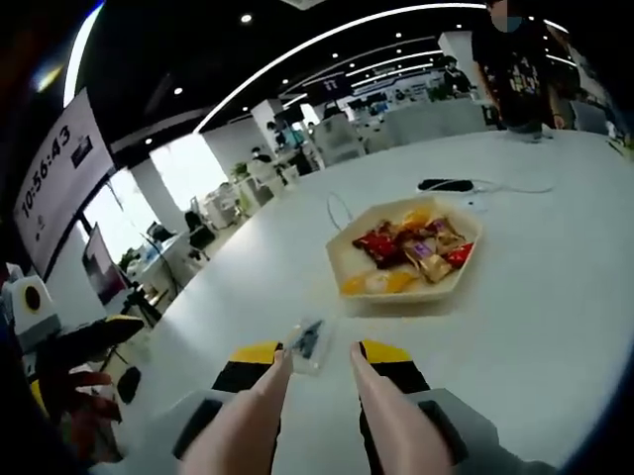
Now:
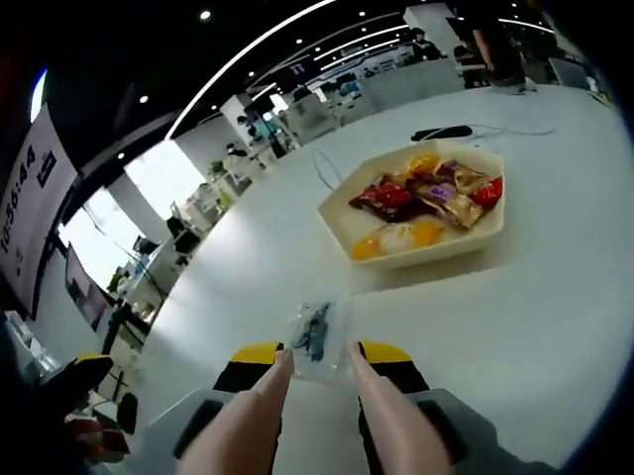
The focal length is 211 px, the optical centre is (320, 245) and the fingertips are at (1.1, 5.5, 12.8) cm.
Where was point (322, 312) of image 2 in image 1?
[315, 326]
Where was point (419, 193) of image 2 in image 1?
[404, 247]
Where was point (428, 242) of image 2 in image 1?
[398, 290]
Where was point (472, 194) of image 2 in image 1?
[446, 254]
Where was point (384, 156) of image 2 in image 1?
[389, 205]
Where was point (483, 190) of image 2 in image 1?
[454, 252]
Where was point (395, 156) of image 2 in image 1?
[398, 206]
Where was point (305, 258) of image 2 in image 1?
[309, 282]
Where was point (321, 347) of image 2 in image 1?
[310, 351]
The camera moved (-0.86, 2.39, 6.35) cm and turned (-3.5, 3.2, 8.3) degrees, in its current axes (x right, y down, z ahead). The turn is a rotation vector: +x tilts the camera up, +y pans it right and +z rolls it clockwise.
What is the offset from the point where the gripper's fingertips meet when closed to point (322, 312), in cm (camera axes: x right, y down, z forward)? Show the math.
In image 1: (315, 326)
Lens distortion: small
Corrected for the turn = (315, 326) rotated by (3.5, -3.2, -8.3) degrees = (314, 312)
Disparity in x = 314 - 322 = -8 px, too small to triangulate
Depth by eye ≈ 16.6 cm
Right of the camera = (x - centre x) × depth / focal length = (322 - 320) × 16.6 / 211 = 0.2 cm
Down from the camera = (y - centre y) × depth / focal length = (312 - 245) × 16.6 / 211 = 5.3 cm
Offset = (right, down, depth) - fingertips = (0.2, 5.3, 16.6) - (1.1, 5.5, 12.8) = (-0.9, -0.2, 3.8) cm
Between the fingers? no
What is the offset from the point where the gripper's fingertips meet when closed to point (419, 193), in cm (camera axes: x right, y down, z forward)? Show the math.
In image 1: (404, 247)
Lens distortion: too large to triangulate
Depth by eye ≈ 18.6 cm
Right of the camera ≈ 9.7 cm
Down from the camera ≈ -5.1 cm
Offset = (right, down, depth) - fingertips = (9.7, -5.1, 18.6) - (1.1, 5.5, 12.8) = (8.6, -10.6, 5.8) cm
Between the fingers? no
